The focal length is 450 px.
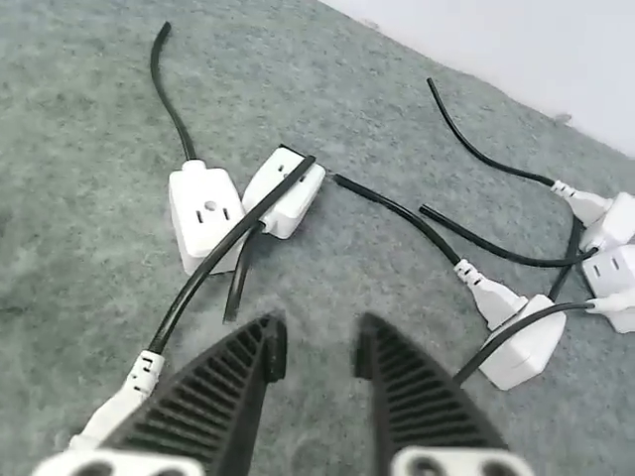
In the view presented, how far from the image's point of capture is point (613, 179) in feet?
1.28

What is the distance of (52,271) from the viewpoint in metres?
0.18

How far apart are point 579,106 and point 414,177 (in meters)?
0.21

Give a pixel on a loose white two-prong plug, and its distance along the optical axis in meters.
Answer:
(127,395), 0.162 meters

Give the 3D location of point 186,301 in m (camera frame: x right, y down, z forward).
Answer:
(-0.057, 0.025, 0.180)

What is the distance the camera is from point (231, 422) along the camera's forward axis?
0.09 meters

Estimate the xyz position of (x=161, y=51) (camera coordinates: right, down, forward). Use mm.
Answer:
(-104, -117, 281)

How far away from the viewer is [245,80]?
0.963 ft

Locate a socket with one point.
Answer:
[526,342]

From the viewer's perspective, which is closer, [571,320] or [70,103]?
[70,103]

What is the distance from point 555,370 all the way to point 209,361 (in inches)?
8.26

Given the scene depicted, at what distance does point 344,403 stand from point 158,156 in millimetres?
155

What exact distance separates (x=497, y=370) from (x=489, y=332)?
0.101 ft

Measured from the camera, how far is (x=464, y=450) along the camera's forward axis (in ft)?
0.24

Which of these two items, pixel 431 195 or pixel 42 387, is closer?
pixel 42 387

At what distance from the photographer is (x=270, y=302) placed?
8.22 inches

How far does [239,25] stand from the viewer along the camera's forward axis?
326 mm

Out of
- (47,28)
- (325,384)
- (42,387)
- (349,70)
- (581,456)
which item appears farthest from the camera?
(349,70)

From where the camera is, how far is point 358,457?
18.3 cm
